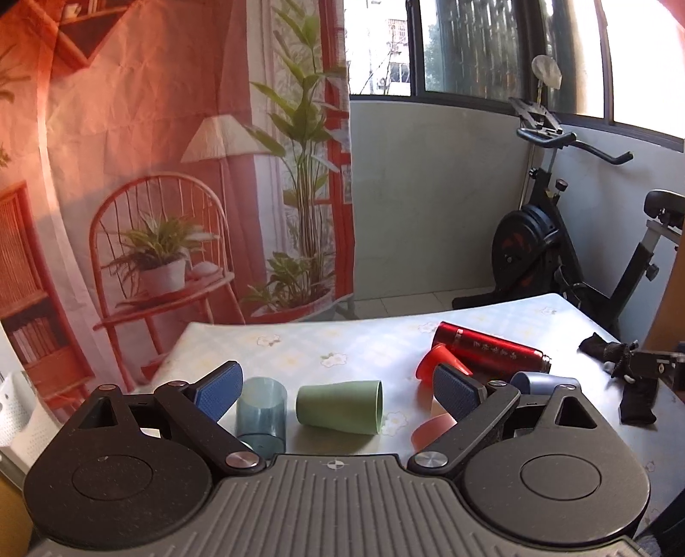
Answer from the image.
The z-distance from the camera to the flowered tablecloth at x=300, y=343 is 22.7 inches.
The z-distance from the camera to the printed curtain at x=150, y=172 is 26.5 inches.
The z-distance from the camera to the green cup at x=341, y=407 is 14.5 inches.
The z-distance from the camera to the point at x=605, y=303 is 32.1 inches.
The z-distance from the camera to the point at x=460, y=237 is 61.1 inches.
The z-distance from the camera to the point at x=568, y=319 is 22.7 inches.
